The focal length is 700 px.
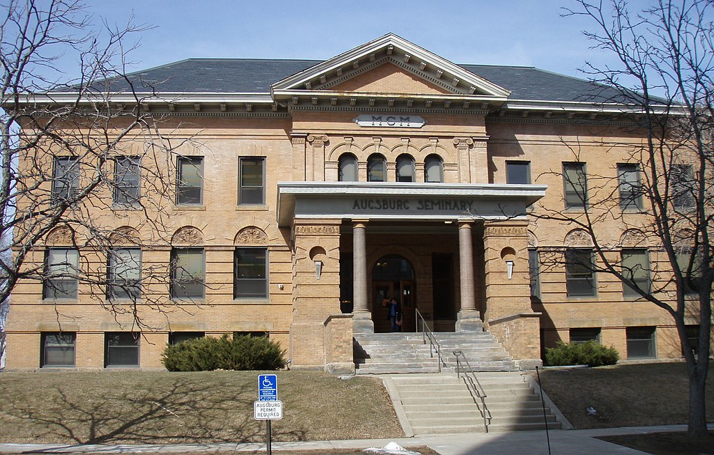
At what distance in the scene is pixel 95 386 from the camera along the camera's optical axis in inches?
720

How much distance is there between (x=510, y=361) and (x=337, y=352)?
5.69m

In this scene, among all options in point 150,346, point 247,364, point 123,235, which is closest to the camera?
point 123,235

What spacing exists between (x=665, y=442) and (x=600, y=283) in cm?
1537

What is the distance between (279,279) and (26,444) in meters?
13.8

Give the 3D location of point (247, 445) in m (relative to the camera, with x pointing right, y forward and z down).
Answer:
(-2.38, 15.27, 4.76)

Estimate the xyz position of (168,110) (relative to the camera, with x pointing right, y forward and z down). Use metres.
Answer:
(-7.71, 28.66, -4.79)

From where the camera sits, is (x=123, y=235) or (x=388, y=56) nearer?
(x=123, y=235)

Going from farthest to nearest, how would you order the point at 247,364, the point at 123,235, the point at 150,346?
the point at 150,346
the point at 247,364
the point at 123,235

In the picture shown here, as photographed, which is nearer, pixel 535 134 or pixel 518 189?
pixel 518 189

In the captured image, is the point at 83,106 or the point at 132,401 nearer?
the point at 132,401

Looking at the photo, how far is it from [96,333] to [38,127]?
54.2ft

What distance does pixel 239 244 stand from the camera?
93.5ft

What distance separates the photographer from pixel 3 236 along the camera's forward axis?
13500 mm

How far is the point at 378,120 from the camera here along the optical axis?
1125 inches

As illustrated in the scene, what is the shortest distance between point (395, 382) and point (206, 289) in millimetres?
11501

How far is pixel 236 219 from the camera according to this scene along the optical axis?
28.6 meters

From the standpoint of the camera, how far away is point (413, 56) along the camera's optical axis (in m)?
28.0

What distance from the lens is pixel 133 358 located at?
2747 centimetres

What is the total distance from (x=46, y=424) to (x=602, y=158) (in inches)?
950

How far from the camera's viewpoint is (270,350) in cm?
2281

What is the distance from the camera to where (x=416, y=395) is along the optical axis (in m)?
18.7

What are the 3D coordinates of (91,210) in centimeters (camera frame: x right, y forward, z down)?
(-1071, 2830, -68)
